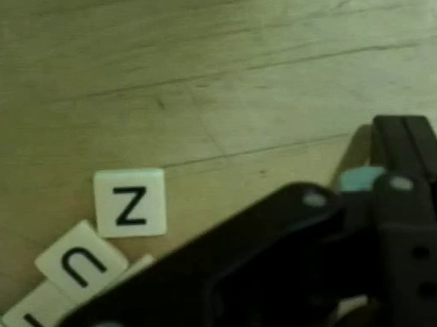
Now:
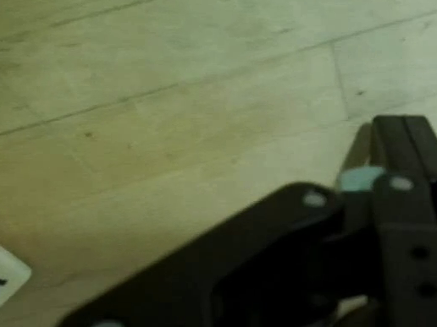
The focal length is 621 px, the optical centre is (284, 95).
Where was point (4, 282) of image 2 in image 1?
hidden
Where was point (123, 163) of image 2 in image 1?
hidden
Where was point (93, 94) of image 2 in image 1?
[274, 134]
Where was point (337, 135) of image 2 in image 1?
out of view
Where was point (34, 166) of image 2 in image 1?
[209, 195]
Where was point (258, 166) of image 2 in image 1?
hidden
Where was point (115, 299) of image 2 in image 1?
on the gripper
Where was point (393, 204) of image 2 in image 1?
on the gripper
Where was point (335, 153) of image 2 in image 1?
out of view
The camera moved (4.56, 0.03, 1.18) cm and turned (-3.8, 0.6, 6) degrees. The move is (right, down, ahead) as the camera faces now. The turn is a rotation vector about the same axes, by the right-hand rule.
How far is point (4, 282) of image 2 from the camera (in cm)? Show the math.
Same point in image 1: hidden, so can't triangulate
Depth by eye ≈ 16.8 cm
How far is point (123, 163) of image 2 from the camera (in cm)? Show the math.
Same point in image 1: hidden, so can't triangulate
Depth by eye ≈ 16.8 cm
